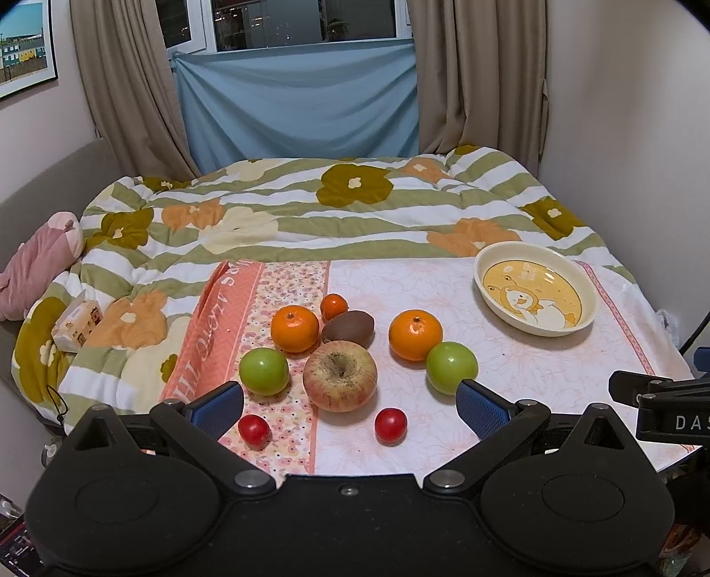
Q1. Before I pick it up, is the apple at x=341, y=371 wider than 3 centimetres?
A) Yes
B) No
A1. A) Yes

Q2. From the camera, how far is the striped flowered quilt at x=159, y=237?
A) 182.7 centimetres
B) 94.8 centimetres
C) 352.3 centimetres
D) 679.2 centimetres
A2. B) 94.8 centimetres

